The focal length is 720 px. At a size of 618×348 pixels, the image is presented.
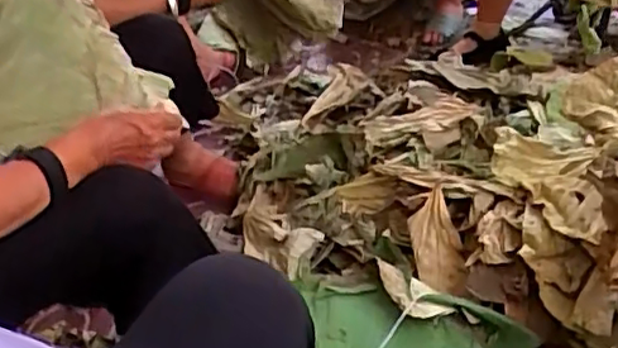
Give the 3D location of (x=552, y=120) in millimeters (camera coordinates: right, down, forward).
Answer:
(452, -98, 1313)

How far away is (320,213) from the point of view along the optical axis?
1.30 m

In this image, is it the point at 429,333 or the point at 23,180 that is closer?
the point at 23,180

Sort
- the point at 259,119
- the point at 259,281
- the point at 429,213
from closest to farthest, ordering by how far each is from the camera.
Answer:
the point at 259,281 → the point at 429,213 → the point at 259,119

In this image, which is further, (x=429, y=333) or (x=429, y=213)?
(x=429, y=213)

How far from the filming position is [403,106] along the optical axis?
1.43 metres

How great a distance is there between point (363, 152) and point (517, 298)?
0.41 meters

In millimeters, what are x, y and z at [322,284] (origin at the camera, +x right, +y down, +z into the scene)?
(24, 183, 1209)

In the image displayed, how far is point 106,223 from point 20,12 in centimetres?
34.0

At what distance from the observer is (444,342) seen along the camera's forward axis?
3.492 ft

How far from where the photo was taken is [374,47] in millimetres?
2004

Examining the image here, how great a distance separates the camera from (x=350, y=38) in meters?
2.03

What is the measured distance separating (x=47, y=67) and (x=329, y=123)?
2.582 feet

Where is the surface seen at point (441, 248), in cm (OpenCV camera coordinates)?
(21.4, 12.0, 115.5)

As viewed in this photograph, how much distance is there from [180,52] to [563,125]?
71.1 centimetres

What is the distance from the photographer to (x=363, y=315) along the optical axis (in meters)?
1.11

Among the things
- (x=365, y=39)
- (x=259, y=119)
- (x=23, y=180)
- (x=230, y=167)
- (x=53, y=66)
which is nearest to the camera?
(x=23, y=180)

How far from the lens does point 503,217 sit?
1108 millimetres

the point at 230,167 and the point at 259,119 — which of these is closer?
the point at 230,167

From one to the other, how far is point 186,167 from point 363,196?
15.02 inches

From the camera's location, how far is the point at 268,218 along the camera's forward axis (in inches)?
51.57

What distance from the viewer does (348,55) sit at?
2.04 metres

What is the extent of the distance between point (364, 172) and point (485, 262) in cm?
31.2
